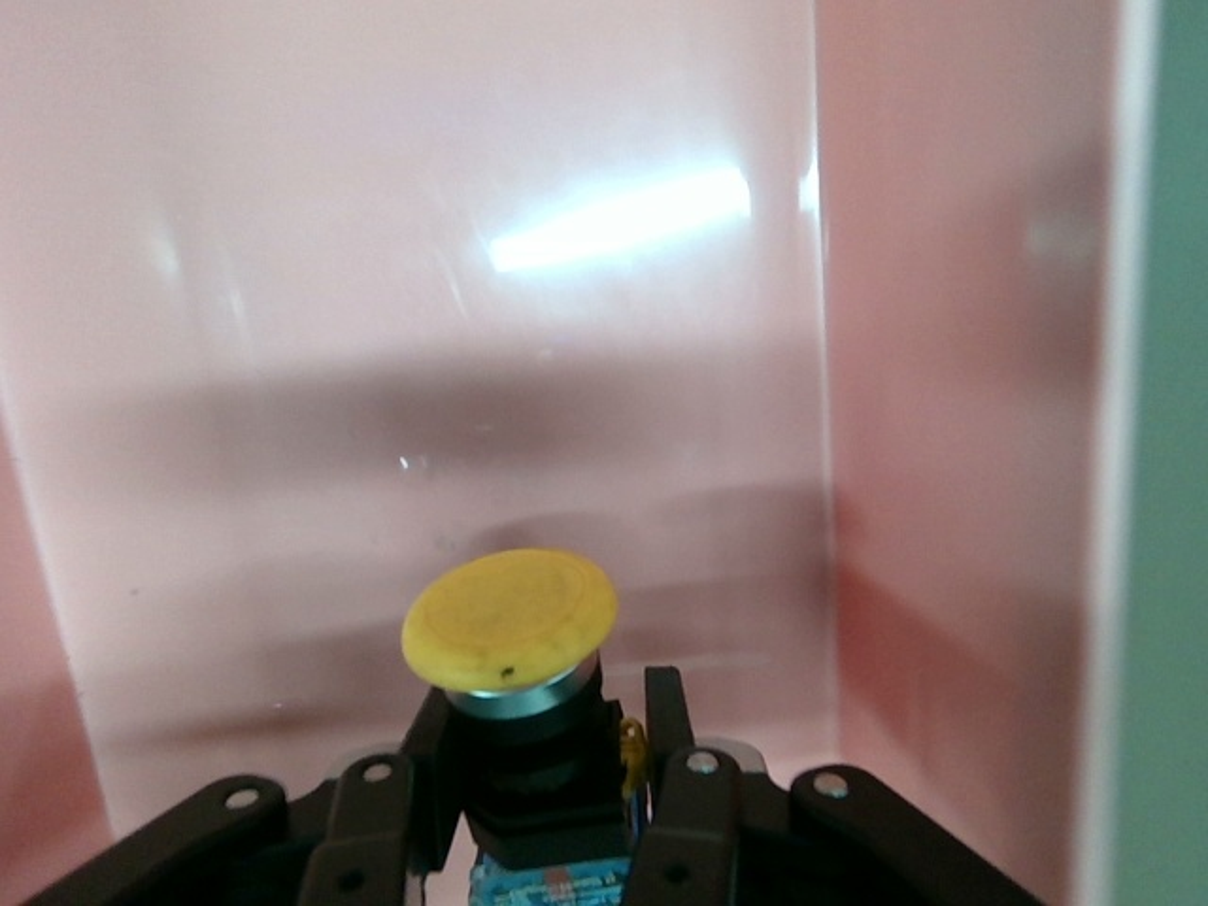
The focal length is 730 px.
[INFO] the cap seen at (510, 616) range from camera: 13.6 cm
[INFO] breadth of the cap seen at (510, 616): 4.1 cm
